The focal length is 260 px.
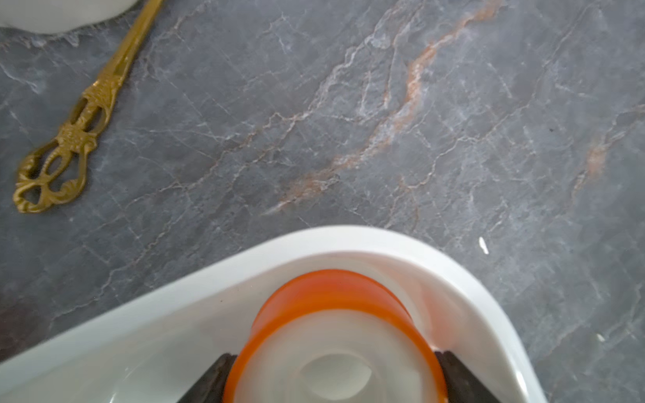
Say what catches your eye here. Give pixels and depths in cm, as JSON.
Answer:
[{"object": "gold fork", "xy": [72, 130], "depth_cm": 12.0}]

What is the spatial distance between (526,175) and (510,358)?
112 millimetres

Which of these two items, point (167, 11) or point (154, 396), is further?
point (167, 11)

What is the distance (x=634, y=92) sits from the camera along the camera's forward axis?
15.0 centimetres

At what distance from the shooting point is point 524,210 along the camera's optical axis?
0.136 meters

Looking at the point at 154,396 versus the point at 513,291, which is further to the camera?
the point at 513,291

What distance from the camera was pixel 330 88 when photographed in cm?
13.5

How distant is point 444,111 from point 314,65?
0.072 m

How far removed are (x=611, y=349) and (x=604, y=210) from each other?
0.235 ft

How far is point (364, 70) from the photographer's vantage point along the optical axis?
0.450 ft

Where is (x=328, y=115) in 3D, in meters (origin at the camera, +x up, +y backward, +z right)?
(0.040, -0.133, 0.003)

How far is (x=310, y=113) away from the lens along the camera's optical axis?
13.2cm

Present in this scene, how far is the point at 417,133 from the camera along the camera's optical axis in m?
0.136

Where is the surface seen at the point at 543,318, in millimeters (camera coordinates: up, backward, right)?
(-58, -131, 118)

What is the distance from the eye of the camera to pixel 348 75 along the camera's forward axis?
0.136 m

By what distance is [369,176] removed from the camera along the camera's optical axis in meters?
0.131

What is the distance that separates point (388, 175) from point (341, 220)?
3.3 centimetres
